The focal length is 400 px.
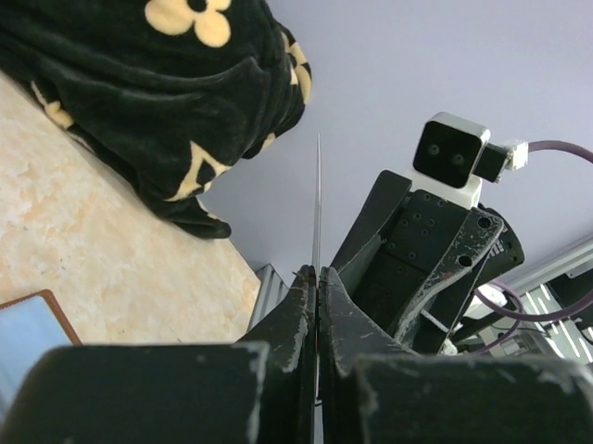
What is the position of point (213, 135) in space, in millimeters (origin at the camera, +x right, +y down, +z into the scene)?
(-103, -109, 508)

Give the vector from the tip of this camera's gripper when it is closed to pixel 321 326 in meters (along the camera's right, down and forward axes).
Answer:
(-0.002, 0.005, -0.058)

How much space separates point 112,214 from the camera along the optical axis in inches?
17.74

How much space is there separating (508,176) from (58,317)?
2.383 feet

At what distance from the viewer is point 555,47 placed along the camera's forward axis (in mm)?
652

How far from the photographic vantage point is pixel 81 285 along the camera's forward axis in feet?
1.173

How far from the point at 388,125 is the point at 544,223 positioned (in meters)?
0.366

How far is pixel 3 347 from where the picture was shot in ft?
0.853

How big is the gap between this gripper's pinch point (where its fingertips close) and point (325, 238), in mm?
638

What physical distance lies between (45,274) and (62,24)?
0.847 feet

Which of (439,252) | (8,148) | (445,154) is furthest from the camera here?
(8,148)

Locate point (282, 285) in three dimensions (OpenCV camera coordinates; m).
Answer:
(-0.027, 0.127, 0.808)

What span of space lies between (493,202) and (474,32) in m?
0.304

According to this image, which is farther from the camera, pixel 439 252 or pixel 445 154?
pixel 445 154

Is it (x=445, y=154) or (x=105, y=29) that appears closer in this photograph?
(x=445, y=154)

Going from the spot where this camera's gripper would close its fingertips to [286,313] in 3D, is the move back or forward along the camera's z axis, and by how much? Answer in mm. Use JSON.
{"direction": "back", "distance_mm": 53}

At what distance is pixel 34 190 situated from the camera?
1.215ft

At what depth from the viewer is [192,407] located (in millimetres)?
31

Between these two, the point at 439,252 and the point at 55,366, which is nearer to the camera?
the point at 55,366

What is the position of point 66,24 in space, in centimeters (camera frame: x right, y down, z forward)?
(-23.3, -20.1, 41.5)

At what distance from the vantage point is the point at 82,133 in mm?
462

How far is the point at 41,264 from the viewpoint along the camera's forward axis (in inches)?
13.14

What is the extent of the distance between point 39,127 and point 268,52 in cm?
29.6

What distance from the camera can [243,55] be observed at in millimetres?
518

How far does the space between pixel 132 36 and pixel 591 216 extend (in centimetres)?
83.2

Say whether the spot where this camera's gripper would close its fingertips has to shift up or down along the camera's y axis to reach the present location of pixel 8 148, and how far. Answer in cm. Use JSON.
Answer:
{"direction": "up", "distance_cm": 8.5}

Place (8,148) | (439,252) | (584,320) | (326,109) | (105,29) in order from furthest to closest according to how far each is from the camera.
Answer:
(584,320), (326,109), (105,29), (8,148), (439,252)
